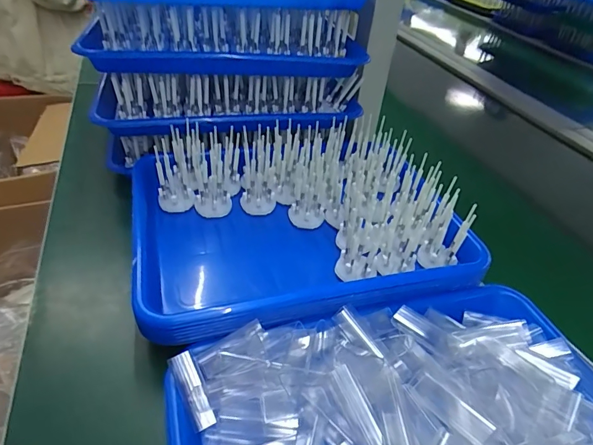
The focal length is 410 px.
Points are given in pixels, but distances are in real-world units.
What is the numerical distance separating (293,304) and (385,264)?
4.27 inches

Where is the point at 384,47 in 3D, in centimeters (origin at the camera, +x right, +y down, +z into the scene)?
(11.5, -22.9, 54.1)

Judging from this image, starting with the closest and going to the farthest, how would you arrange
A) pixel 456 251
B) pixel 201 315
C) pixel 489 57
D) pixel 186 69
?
pixel 201 315
pixel 456 251
pixel 186 69
pixel 489 57

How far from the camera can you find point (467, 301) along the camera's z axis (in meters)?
0.394

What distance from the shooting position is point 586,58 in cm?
117.5

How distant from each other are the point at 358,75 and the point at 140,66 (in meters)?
0.267

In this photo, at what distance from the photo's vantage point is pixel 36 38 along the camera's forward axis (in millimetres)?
1094

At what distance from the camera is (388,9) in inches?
20.00

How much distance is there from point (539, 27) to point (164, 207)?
135.5 centimetres

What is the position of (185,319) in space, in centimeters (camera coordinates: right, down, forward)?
(-8.7, 7.6, 32.1)

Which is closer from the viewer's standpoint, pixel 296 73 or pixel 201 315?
pixel 201 315

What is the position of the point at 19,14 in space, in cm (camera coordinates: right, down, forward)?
(-71.2, -53.4, 105.9)

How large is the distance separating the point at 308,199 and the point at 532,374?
0.256 m

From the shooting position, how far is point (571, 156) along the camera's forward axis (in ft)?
6.934

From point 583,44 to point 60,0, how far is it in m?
1.475

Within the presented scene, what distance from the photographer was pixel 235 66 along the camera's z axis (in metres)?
0.466

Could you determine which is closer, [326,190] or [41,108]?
[326,190]

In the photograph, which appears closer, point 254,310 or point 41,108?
point 254,310

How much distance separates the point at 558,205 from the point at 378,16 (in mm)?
2167

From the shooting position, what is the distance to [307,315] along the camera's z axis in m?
0.350

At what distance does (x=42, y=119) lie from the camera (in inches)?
43.75

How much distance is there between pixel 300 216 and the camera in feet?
1.461

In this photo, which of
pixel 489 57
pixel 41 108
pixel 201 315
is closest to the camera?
pixel 201 315
